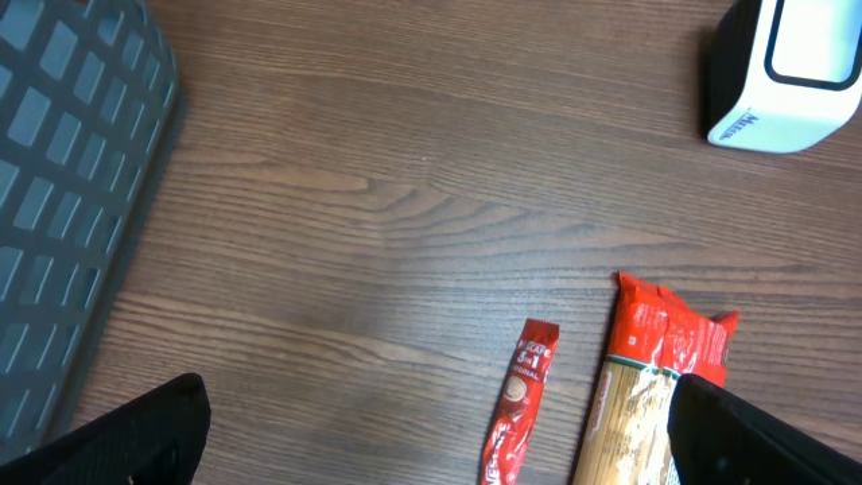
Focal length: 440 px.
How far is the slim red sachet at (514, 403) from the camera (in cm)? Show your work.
True span ≈ 2.7 cm
Edge pixels: (500, 399), (538, 410)
Span in pixels = √((538 − 500)² + (410 − 399)²) = 40 px
Depth = focal length × true span ÷ span in pixels = 440 × 2.7 ÷ 40 = 29.7 cm
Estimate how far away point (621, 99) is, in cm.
38.4
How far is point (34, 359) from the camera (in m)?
0.252
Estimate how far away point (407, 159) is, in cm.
36.0
